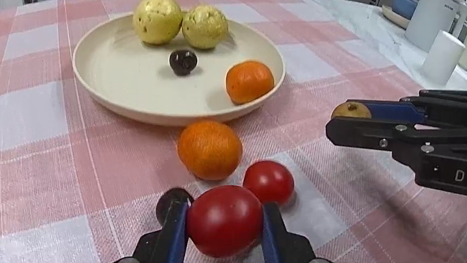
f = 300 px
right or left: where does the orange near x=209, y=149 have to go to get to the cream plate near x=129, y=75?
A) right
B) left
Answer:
B)
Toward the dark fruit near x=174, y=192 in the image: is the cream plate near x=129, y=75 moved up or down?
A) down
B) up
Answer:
A)
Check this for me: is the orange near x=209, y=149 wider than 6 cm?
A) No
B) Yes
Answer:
A)
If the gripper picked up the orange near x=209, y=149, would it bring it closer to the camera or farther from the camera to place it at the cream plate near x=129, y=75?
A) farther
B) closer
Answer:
A)
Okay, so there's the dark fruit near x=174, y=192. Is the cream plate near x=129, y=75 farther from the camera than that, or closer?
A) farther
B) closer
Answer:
A)
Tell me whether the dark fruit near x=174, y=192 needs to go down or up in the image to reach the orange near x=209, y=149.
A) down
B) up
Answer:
B)
